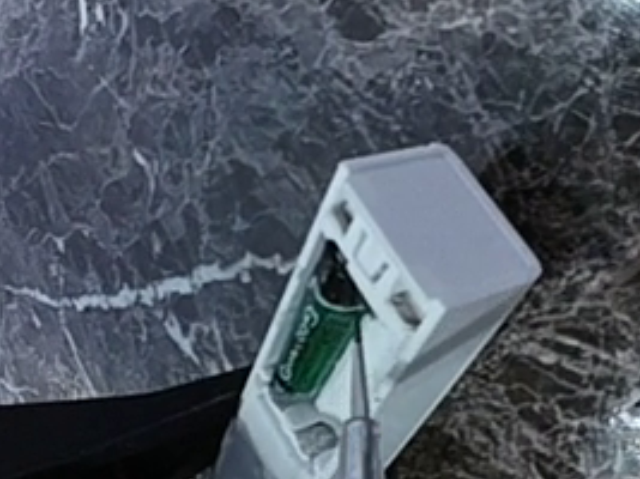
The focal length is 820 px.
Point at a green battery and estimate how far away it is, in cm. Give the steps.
Pixel: (331, 310)
Endpoints: (297, 315), (355, 338)
Size in pixels = sqrt((355 - 297)**2 + (338 - 315)**2) = 62 px
Actual size ~ 1.1 cm
Distance = focal length * actual size / size in pixels = 820 * 1.1 / 62 = 14.5 cm
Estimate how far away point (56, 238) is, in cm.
31.6
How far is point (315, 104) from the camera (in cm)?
17.1
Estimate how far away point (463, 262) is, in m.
0.117
